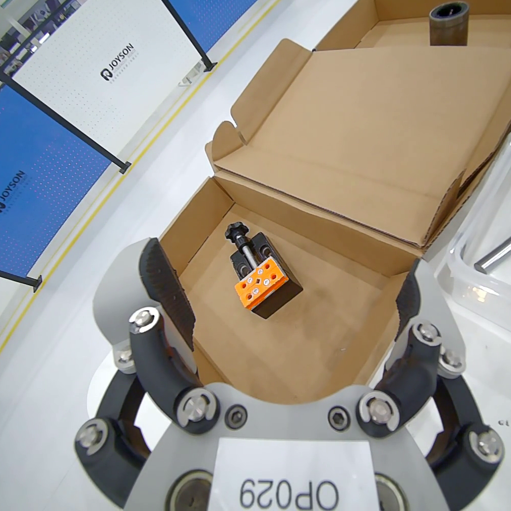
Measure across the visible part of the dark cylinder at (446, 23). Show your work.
Actual span ≈ 5.1 cm
Edge pixels: (429, 23), (468, 23)
Span in pixels = 468 - 429 = 39 px
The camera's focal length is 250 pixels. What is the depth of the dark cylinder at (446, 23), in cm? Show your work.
Depth = focal length * actual span / span in pixels = 250 * 5.1 / 39 = 32.7 cm
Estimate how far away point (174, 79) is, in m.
2.333
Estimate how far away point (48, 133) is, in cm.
179.7
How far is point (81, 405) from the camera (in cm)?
125.3
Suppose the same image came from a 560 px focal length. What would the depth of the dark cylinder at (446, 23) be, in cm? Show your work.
Depth = focal length * actual span / span in pixels = 560 * 5.1 / 39 = 73.2 cm
